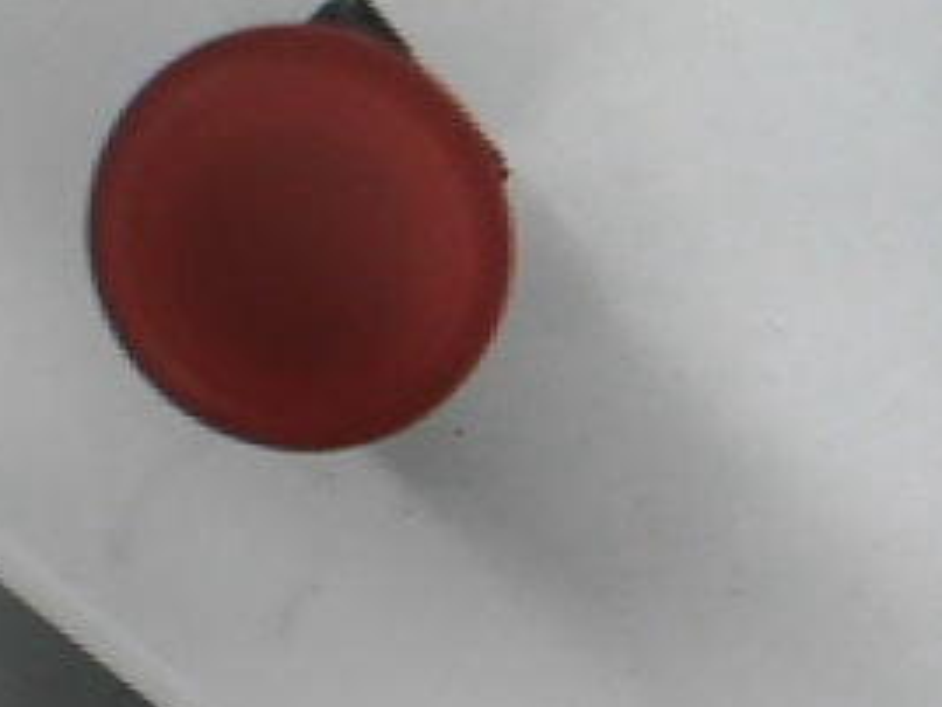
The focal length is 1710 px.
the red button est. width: 3.8 cm
